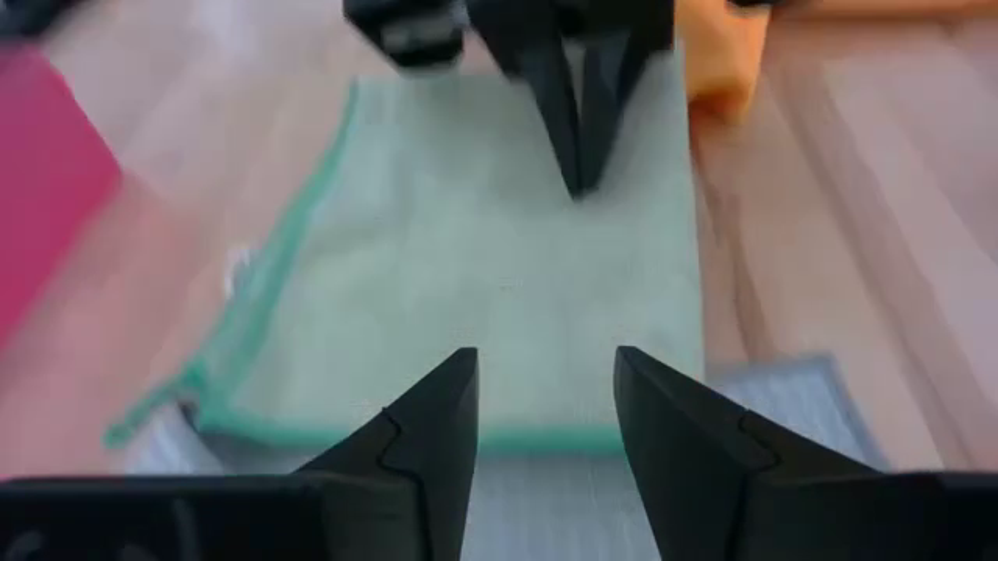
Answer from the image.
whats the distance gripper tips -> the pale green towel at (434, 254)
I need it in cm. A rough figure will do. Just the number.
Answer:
12
